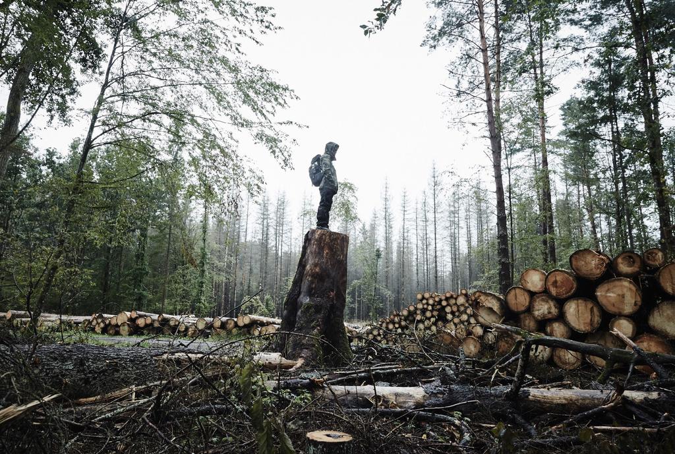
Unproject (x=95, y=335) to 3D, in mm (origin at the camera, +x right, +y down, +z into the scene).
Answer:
(-6932, 3121, 9422)

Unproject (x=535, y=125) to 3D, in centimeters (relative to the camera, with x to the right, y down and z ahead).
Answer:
(771, -395, 1279)

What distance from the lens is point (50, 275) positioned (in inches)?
243

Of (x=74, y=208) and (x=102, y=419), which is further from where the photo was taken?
(x=74, y=208)

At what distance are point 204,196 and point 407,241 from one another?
39724 millimetres

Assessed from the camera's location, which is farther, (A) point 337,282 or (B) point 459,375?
(A) point 337,282

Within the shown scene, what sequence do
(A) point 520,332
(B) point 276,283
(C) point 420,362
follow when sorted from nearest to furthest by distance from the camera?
(A) point 520,332 < (C) point 420,362 < (B) point 276,283

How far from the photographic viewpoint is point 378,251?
21.5 meters

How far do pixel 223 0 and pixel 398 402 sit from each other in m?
8.76

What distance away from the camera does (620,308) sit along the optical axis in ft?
13.6

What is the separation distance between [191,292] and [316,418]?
68.8 feet

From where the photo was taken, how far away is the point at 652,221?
14445 millimetres

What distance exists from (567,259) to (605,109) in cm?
727

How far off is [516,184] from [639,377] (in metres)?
12.0

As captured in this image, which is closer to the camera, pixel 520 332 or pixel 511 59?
pixel 520 332

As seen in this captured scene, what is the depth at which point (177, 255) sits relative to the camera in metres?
22.2

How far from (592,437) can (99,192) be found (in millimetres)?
9029

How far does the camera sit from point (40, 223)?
1411cm

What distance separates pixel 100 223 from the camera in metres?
7.47

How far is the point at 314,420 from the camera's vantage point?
233cm

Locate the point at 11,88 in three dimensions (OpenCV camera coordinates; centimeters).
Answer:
(-636, -270, 640)

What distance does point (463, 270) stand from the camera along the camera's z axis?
4606 centimetres

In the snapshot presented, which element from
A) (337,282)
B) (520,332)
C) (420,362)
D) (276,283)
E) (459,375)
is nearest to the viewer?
(520,332)
